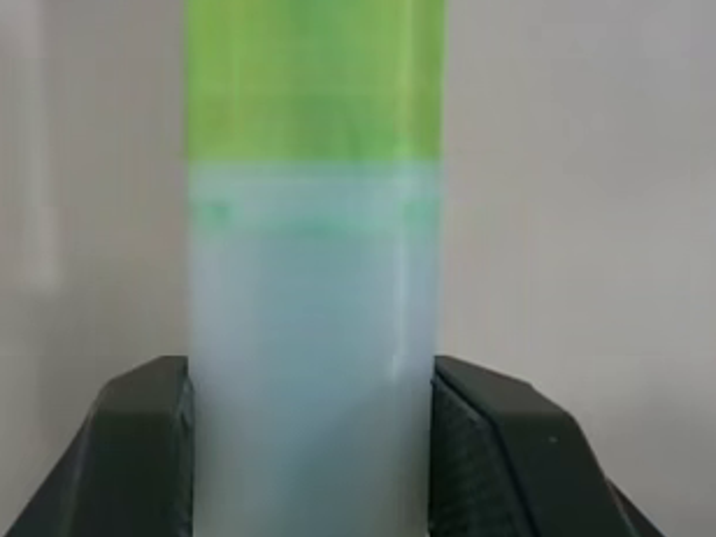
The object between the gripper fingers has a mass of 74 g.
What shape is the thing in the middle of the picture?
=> It looks like a long, straight-sided upright shape, like a tube.
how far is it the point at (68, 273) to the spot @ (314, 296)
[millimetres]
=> 61 millimeters
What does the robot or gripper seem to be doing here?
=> It seems to be gripping an object, or getting ready to grip it, between its two dark fingers.
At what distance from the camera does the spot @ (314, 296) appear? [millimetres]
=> 87 millimeters
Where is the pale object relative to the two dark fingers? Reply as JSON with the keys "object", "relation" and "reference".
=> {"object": "pale object", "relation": "between", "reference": "two dark gripper fingers"}
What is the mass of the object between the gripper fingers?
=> Its mass is 74 g.
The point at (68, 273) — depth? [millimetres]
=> 133 millimeters
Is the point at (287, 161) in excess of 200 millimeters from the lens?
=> no
